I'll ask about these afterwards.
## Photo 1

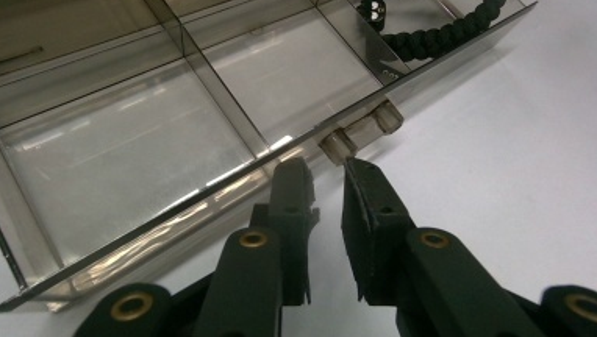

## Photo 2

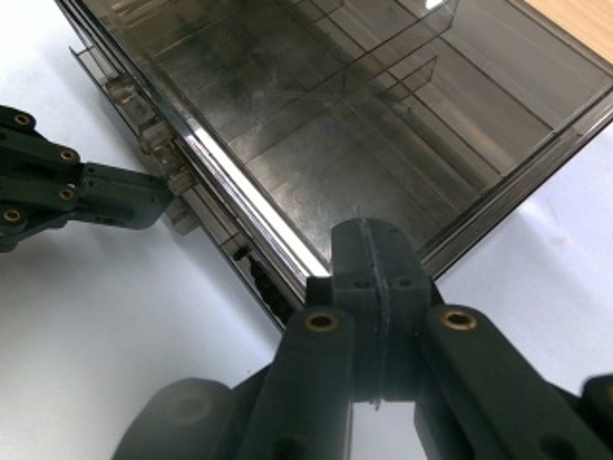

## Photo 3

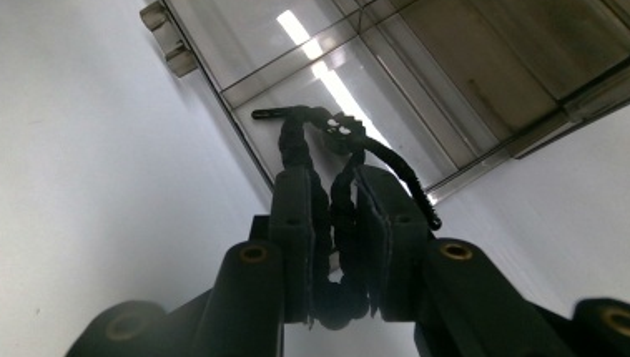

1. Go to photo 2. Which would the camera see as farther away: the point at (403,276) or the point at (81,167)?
The point at (81,167).
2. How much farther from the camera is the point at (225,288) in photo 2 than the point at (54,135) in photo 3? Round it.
6cm.
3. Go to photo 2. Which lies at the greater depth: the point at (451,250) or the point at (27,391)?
The point at (27,391).
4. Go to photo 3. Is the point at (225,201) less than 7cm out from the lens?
No.
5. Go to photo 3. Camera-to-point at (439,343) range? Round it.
6cm.
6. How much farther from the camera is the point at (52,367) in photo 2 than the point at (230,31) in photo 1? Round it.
6cm.
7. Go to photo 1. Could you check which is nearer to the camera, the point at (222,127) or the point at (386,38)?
The point at (222,127).
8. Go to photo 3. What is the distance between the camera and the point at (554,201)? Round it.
14cm.
